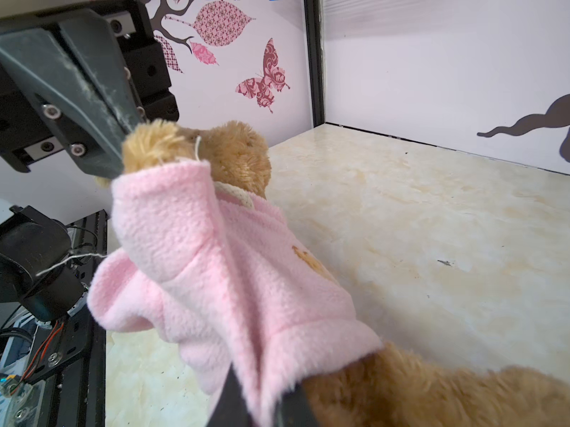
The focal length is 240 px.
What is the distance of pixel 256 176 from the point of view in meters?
0.164

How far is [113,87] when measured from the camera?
92 millimetres

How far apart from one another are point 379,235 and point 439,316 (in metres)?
0.128

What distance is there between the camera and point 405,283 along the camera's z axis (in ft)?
1.033

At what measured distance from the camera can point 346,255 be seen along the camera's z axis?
1.188 ft

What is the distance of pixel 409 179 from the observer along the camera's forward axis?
1.600 ft

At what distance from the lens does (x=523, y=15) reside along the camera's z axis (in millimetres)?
428

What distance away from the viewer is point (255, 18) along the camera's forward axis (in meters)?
0.627

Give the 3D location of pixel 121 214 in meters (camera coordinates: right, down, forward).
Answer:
(-0.049, 0.000, 0.067)

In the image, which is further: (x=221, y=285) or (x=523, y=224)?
(x=523, y=224)

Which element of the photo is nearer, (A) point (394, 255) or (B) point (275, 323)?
(B) point (275, 323)

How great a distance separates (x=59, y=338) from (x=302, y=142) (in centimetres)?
65.3

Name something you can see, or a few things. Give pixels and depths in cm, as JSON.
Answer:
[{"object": "shirt", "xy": [211, 259], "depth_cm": 7.1}]

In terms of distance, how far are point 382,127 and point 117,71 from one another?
717 mm

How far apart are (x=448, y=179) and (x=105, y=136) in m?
0.531

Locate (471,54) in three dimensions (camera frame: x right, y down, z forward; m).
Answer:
(0.361, -0.293, 0.496)

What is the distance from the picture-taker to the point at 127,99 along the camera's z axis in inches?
3.68
